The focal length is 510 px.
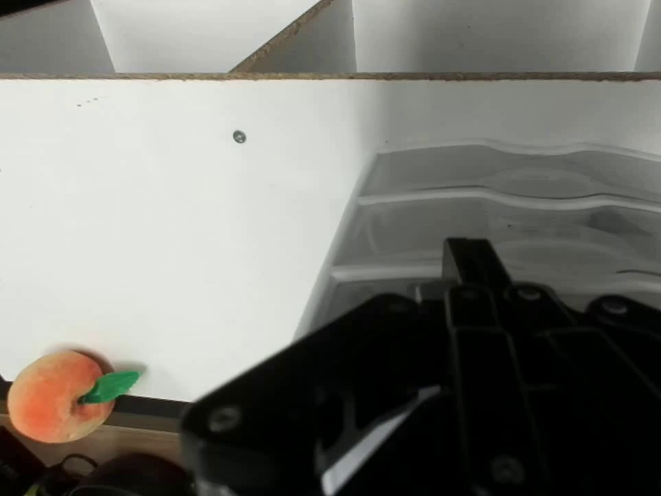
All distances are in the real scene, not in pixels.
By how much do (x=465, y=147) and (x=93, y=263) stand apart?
28.7 centimetres

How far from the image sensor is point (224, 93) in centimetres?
28.7

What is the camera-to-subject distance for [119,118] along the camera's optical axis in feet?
1.027

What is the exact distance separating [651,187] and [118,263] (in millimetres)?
350

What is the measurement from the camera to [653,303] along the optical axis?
163 mm

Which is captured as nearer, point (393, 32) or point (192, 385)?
point (192, 385)

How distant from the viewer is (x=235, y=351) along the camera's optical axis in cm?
41.9

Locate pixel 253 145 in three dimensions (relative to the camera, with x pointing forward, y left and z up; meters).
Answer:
(0.301, 0.045, 0.060)

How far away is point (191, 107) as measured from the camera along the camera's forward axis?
0.973 ft

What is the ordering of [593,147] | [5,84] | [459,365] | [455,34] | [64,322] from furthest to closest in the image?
[455,34], [64,322], [5,84], [593,147], [459,365]

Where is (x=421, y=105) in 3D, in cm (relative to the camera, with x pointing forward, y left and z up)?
(26.3, -4.8, 7.5)

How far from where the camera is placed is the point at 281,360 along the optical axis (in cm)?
10.1

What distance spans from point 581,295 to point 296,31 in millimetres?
289

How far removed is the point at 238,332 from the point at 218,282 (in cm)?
5.0

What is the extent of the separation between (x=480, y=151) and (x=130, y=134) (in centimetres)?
20.8

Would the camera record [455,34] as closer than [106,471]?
Yes

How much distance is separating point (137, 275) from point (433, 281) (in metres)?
0.282

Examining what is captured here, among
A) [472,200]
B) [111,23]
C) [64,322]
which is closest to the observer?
[472,200]

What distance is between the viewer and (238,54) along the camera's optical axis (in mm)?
580

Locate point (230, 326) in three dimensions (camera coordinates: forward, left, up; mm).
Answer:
(401, 77, -61)

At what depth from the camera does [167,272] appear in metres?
0.381

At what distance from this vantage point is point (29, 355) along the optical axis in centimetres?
49.0

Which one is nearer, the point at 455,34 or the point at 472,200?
the point at 472,200
